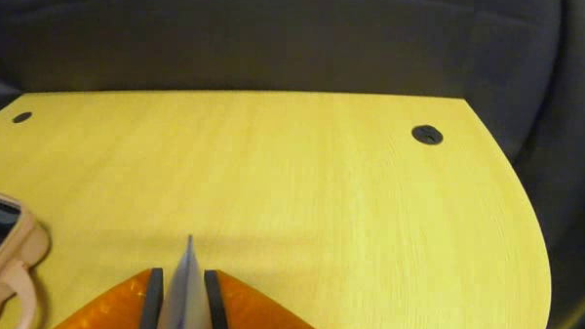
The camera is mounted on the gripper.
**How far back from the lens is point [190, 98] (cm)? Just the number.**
57.1

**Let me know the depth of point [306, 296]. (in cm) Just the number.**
28.3

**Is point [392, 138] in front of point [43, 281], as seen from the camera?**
no

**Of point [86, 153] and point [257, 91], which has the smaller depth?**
point [86, 153]

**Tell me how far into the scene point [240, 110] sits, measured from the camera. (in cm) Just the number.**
53.7

